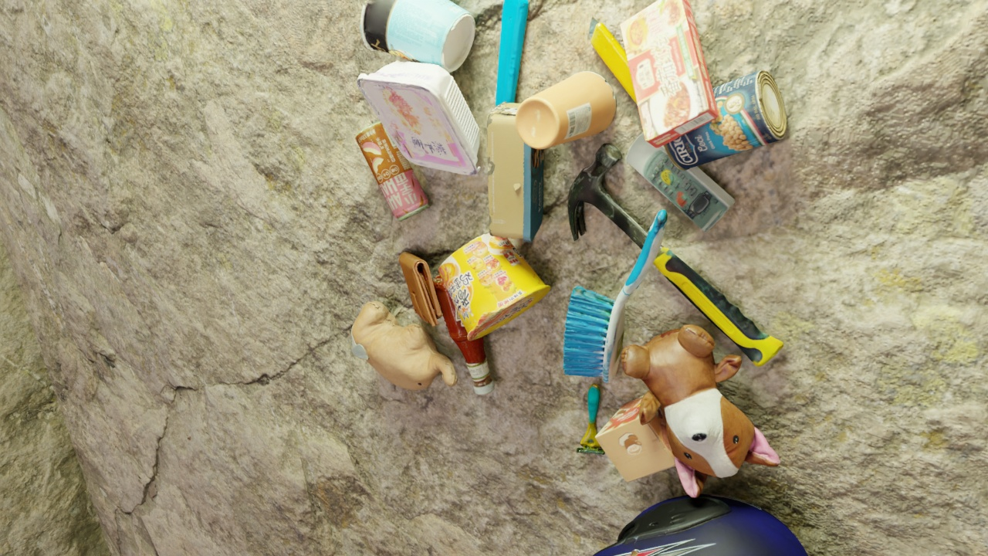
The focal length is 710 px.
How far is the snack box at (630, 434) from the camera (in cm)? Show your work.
Edge pixels: (625, 403), (663, 470)
Physical span ≈ 10.4 cm
Apparent span = sqrt((663 - 625)^2 + (470 - 403)^2) = 77 px
Depth = focal length * physical span / apparent span = 710 * 10.4 / 77 = 95.9 cm
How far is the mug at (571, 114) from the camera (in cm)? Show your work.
Edge pixels: (520, 137), (612, 90)
Physical span ≈ 12.1 cm
Apparent span = sqrt((612 - 520)^2 + (137 - 90)^2) = 103 px
Depth = focal length * physical span / apparent span = 710 * 12.1 / 103 = 83.4 cm
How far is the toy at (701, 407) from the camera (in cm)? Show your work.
Edge pixels: (668, 330), (724, 477)
Physical span ≈ 19.2 cm
Apparent span = sqrt((724 - 668)^2 + (477 - 330)^2) = 157 px
Depth = focal length * physical span / apparent span = 710 * 19.2 / 157 = 86.8 cm
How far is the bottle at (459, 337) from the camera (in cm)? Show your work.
Edge pixels: (438, 275), (490, 392)
Physical span ≈ 20.2 cm
Apparent span = sqrt((490 - 438)^2 + (392 - 275)^2) = 128 px
Depth = focal length * physical span / apparent span = 710 * 20.2 / 128 = 112.0 cm
